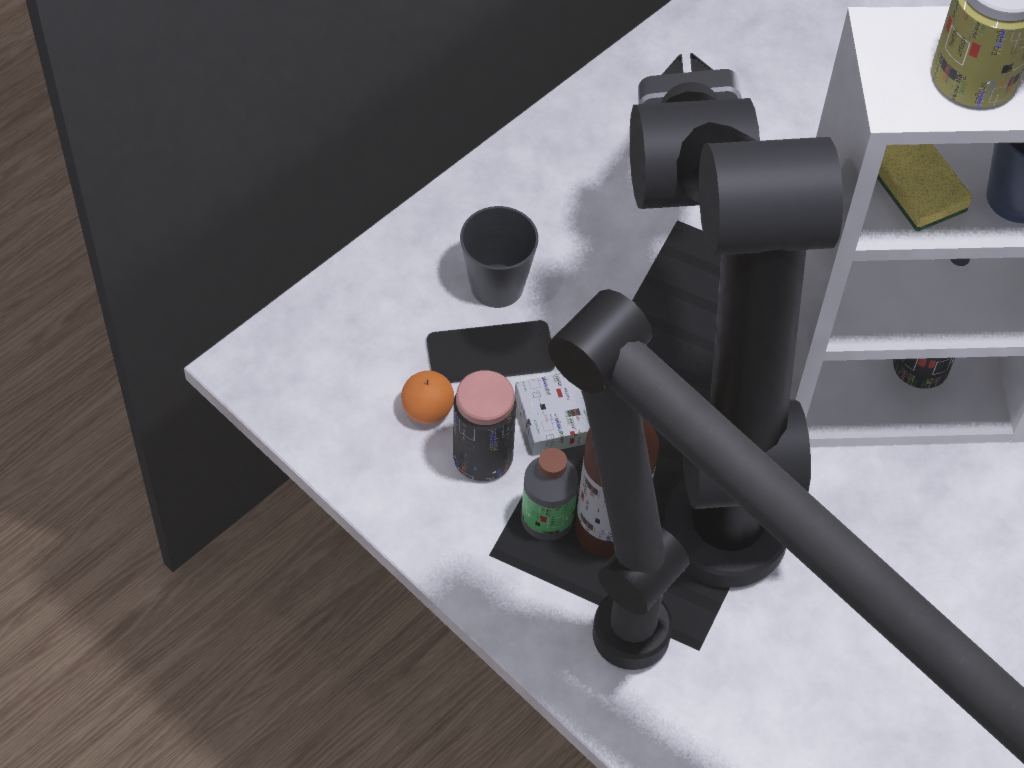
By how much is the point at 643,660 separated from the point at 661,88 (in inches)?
23.86

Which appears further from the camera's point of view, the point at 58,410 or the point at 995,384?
the point at 58,410

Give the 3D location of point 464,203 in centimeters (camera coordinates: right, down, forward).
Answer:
(-5.8, -22.1, 251.5)

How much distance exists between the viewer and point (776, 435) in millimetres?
2076

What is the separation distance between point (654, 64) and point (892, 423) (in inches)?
23.66

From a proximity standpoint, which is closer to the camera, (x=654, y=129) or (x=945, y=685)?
(x=945, y=685)

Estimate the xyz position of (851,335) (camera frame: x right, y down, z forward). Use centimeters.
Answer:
(36.2, -5.2, 218.6)

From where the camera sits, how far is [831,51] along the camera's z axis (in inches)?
104.92

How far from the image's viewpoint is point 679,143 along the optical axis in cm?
201.0

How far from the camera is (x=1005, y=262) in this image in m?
2.244

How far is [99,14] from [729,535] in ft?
2.790

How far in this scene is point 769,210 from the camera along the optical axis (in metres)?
1.879

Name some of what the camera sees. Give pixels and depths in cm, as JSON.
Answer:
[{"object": "box", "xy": [552, 413], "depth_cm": 232.3}, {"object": "cup", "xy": [498, 254], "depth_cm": 245.1}]

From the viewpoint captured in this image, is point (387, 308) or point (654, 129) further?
point (387, 308)

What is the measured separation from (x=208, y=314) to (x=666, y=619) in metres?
0.764

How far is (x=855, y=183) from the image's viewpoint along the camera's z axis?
76.03 inches

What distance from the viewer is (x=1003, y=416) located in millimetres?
2354

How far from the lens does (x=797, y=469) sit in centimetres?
208.8
